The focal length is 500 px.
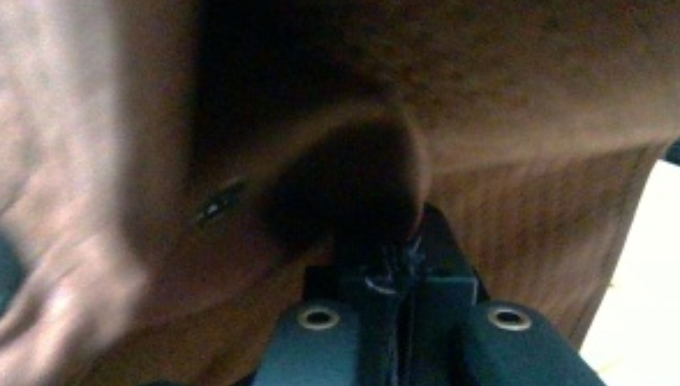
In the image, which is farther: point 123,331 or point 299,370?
point 123,331

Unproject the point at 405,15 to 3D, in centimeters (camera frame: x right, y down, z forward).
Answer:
(1.3, -3.6, 10.4)

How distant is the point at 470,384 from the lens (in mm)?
73

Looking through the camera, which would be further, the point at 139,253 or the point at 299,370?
the point at 139,253

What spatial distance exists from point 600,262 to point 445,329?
9.4 cm

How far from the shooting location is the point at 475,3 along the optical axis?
0.339 ft

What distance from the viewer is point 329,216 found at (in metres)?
0.105

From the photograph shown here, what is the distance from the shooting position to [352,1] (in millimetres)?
103

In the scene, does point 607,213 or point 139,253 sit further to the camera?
point 607,213

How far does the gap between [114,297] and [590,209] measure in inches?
4.76

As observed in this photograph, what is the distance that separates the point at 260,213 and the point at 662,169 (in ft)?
2.019

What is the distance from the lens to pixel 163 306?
96 mm

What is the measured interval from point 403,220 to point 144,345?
5.8cm

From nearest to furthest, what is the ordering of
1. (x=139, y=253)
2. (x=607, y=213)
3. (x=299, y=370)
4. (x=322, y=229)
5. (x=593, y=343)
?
(x=299, y=370) → (x=139, y=253) → (x=322, y=229) → (x=607, y=213) → (x=593, y=343)

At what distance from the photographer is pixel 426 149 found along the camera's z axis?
99 millimetres

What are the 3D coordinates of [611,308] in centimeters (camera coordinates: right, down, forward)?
(22.0, 9.4, 40.4)

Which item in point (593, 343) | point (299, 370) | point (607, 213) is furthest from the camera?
point (593, 343)

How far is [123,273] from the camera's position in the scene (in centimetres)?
8.7

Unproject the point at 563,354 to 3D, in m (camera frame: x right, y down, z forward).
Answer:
(0.030, 0.022, 0.068)

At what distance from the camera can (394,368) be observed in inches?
3.36

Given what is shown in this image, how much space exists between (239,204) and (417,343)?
0.169 ft

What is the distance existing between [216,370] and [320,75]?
71 mm

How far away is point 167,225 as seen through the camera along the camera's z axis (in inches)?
3.46
